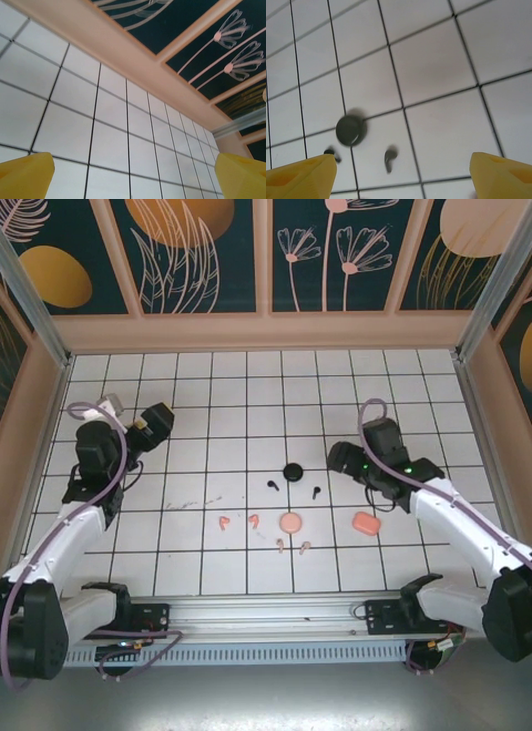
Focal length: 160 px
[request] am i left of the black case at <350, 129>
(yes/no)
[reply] no
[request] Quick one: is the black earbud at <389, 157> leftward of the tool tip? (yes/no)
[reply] yes
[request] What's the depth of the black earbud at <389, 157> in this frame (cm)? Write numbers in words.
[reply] twenty-two centimetres
